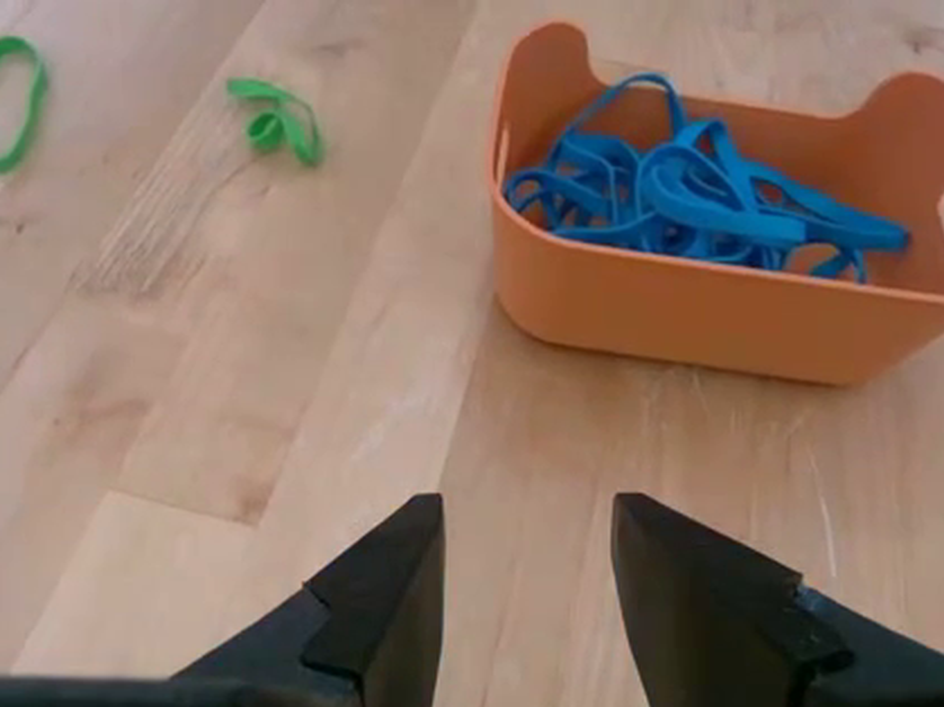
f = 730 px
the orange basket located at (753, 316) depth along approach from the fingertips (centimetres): 11
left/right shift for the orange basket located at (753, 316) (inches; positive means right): 3
